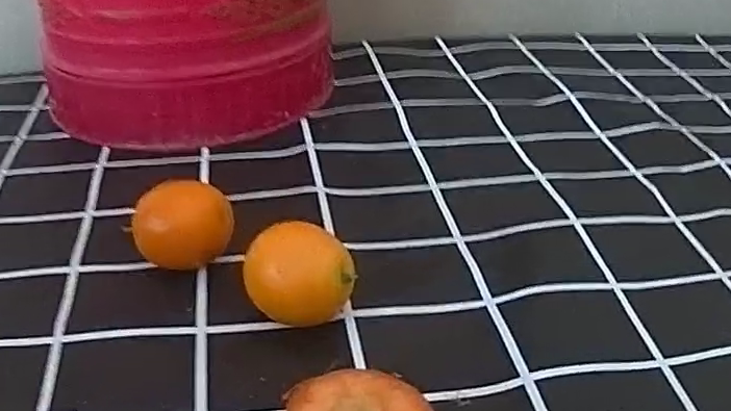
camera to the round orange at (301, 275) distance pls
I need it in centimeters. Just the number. 22.1
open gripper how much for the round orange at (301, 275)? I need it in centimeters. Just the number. 3.3
